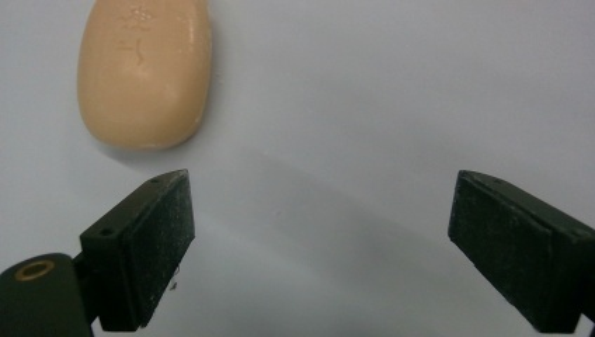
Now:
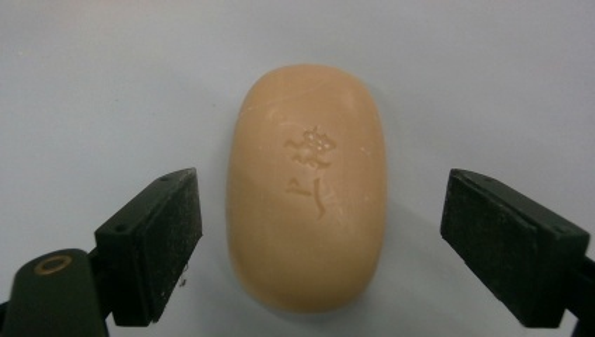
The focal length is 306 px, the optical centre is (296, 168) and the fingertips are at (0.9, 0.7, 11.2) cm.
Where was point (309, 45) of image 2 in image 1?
out of view
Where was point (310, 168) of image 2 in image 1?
[134, 32]
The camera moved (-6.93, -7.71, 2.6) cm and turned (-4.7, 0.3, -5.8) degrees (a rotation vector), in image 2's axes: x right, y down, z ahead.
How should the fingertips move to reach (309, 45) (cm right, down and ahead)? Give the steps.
In image 1: out of view, so can't triangulate
Depth: about 13.8 cm
Right of the camera = (x - centre x) * depth / focal length = (309 - 296) * 13.8 / 306 = 0.6 cm
Down from the camera = (y - centre y) * depth / focal length = (45 - 168) * 13.8 / 306 = -5.5 cm
Offset = (right, down, depth) - fingertips = (0.6, -5.5, 13.8) - (0.9, 0.7, 11.2) = (-0.3, -6.2, 2.6) cm
If I closed now, would that point be between the fingertips? no
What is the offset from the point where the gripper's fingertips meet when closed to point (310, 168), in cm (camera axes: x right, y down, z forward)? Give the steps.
In image 1: (134, 32)
Lens distortion: small
With the camera's turn undone = (134, 32) rotated by (4.7, -0.3, 5.8) degrees = (141, -16)
Disparity in y = -16 - 168 = -184 px
Pixels from centre = -16 - 168 = -184 px
Depth = (focal length * move down - pixels from centre * move ahead) / disparity = (306 * (-7.71) - (-184) * 2.6) / (-184) = (-2359.26 - (-478.4)) / (-184) = -1880.86 / (-184) = 10.2 cm
Right of the camera = (x - centre x) * depth / focal length = (310 - 296) * 10.2 / 306 = 0.5 cm
Down from the camera = (y - centre y) * depth / focal length = (168 - 168) * 10.2 / 306 = 0.0 cm
Offset = (right, down, depth) - fingertips = (0.5, 0.0, 10.2) - (0.9, 0.7, 11.2) = (-0.4, -0.7, -1.0) cm
If I closed now, would that point be between the fingertips? yes
